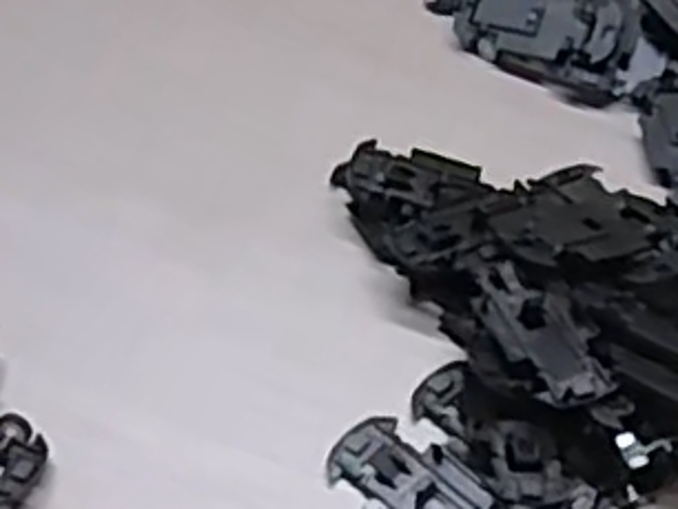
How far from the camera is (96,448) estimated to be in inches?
15.05

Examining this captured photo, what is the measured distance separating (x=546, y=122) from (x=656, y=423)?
0.470 feet

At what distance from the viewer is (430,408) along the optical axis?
38.4 cm

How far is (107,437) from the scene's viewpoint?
384 millimetres

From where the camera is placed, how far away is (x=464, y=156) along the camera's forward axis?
1.481ft

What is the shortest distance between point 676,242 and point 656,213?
15 mm

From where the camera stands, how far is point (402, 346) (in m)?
0.401

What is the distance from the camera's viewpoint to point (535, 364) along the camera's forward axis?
365 millimetres

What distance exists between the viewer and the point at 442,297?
16.24 inches

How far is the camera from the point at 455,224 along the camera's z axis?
0.410m

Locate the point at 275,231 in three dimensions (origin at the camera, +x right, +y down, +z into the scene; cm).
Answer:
(-2.2, -0.8, 43.4)

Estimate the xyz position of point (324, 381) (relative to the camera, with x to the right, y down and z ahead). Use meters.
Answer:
(-0.004, 0.039, 0.392)

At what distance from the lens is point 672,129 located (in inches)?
17.75

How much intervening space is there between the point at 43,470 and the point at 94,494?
0.054ft

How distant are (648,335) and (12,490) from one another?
0.617 feet

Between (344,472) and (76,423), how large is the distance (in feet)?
0.274

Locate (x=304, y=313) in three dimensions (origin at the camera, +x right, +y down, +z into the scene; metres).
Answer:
(-0.011, 0.019, 0.412)
